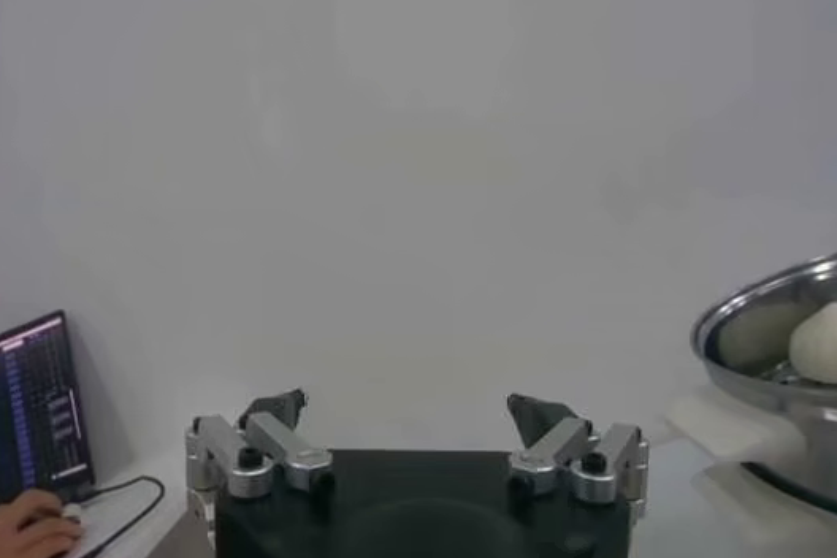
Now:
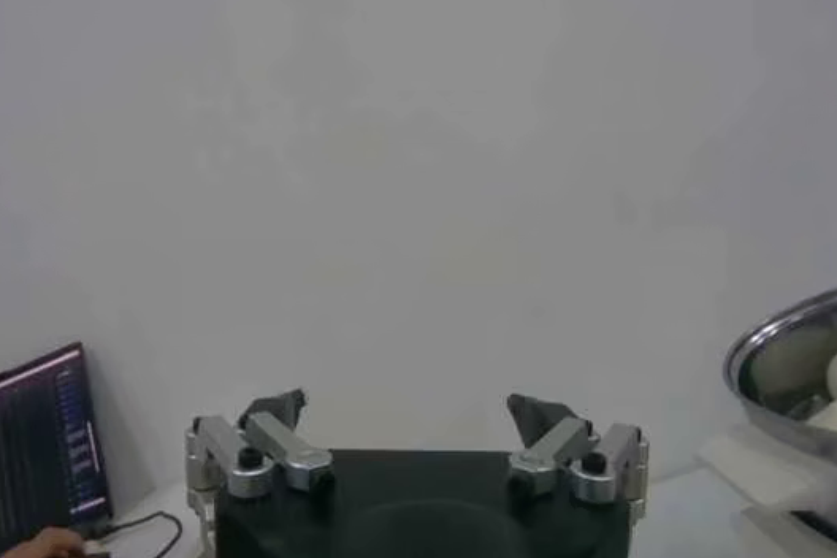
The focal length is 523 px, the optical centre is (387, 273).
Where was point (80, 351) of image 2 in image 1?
[62, 318]
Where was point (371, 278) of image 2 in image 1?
[355, 250]
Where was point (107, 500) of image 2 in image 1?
[88, 466]
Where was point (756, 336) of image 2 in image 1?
[725, 307]
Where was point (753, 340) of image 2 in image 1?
[722, 310]
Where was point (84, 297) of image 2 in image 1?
[67, 264]
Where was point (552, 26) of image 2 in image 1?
[540, 2]
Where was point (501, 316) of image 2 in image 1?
[483, 290]
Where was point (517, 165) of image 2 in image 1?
[502, 141]
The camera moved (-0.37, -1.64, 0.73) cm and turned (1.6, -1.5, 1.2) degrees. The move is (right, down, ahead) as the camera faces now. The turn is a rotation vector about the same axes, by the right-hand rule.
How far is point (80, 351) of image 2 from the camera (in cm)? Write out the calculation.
In image 1: (62, 318)
Lens distortion: small
With the camera's turn undone = (62, 318) rotated by (-1.6, 1.5, -1.2) degrees = (81, 339)
Parallax in y = 339 − 351 = -12 px
Pixels from centre = 339 − 273 = 66 px
Depth = (focal length × move down − pixels from centre × move ahead) / parallax = (523 × (-1.64) − 66 × 0.73) / (-12) = (-857.72 − 48.18) / (-12) = -905.9 / (-12) = 75.5 cm
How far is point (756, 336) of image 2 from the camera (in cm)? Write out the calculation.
In image 1: (725, 307)
Lens distortion: small
With the camera's turn undone = (725, 307) rotated by (-1.6, 1.5, -1.2) degrees = (746, 315)
Parallax in y = 315 − 336 = -21 px
Pixels from centre = 315 − 273 = 42 px
Depth = (focal length × move down − pixels from centre × move ahead) / parallax = (523 × (-1.64) − 42 × 0.73) / (-21) = (-857.72 − 30.66) / (-21) = -888.38 / (-21) = 42.3 cm
